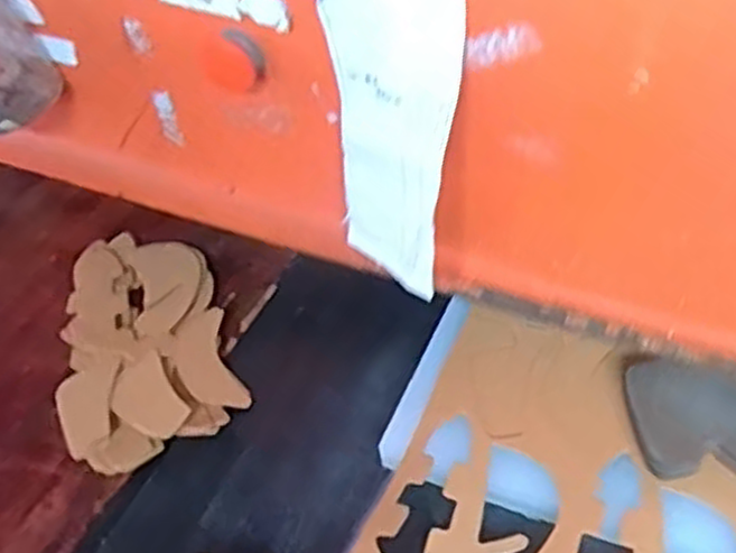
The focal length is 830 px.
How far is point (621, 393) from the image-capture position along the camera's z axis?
0.55 metres

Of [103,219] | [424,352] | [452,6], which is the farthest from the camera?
[103,219]

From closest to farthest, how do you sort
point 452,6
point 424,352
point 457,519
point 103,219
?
point 452,6
point 457,519
point 424,352
point 103,219

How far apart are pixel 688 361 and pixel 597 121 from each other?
0.573 feet

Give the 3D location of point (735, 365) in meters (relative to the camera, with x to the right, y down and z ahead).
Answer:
(0.231, 0.056, 0.497)

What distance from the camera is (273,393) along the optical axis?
25.00 inches

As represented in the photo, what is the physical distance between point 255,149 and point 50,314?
0.795 feet

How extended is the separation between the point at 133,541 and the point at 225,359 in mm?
149

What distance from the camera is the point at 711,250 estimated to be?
1.512 ft

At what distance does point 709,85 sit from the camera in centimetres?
39.1

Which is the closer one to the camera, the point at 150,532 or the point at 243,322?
the point at 150,532

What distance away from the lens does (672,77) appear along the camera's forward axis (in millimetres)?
397

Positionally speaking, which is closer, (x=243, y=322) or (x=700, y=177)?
(x=700, y=177)

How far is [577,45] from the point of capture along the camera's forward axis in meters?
0.41

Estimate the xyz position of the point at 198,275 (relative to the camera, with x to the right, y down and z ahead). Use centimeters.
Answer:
(-13.6, -0.2, 71.0)

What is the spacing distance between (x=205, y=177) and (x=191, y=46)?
0.12 m

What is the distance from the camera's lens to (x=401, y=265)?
0.53 metres

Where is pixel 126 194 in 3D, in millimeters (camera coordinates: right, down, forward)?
(-190, -67, 698)

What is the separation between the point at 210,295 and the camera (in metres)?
0.70

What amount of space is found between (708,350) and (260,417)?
31.8cm

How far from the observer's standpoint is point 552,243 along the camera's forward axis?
0.52 meters

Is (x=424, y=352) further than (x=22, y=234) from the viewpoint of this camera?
No

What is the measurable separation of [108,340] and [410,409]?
24.8 centimetres
